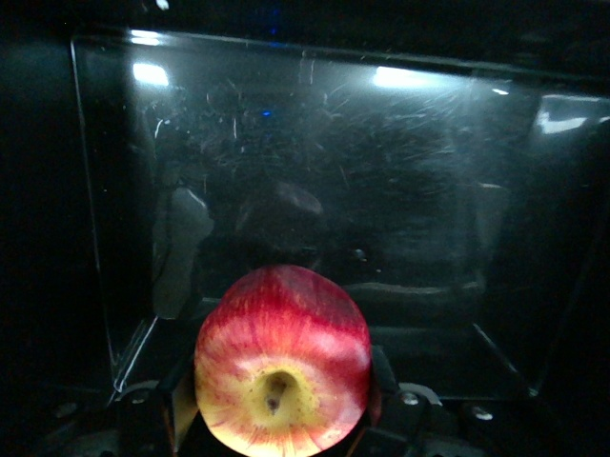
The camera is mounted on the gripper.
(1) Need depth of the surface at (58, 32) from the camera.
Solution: 162 mm
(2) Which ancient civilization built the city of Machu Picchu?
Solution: Machu Picchu was built by the Inca.
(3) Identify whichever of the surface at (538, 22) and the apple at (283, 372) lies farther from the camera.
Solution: the surface at (538, 22)
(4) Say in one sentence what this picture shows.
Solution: A red and yellow apple sits between the dark jaws of a gripper, in front of a dark, shiny, scratched container.
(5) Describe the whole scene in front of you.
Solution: A red apple with a yellow patch around its hollow is at the bottom of the view, between your dark gripper parts. Behind it is a dark, box-like space with glossy, scratched surfaces. Bright lights reflect near the top, and the surroundings are almost black.
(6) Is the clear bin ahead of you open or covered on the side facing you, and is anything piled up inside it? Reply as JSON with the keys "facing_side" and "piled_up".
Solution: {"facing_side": "open", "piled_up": false}
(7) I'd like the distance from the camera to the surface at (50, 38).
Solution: 157 mm
